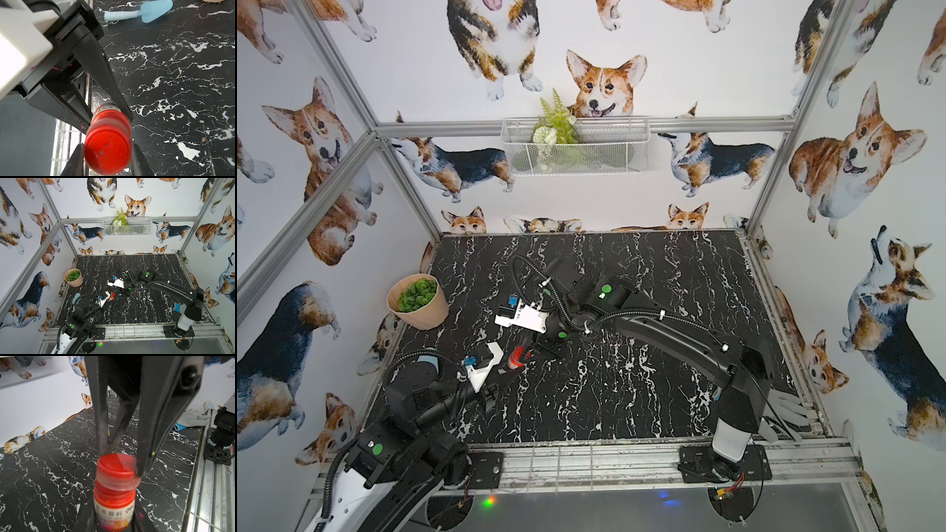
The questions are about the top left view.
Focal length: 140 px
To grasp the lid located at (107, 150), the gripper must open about 0.030 meters.
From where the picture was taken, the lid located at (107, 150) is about 0.089 meters away.
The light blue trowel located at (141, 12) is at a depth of 0.418 meters.
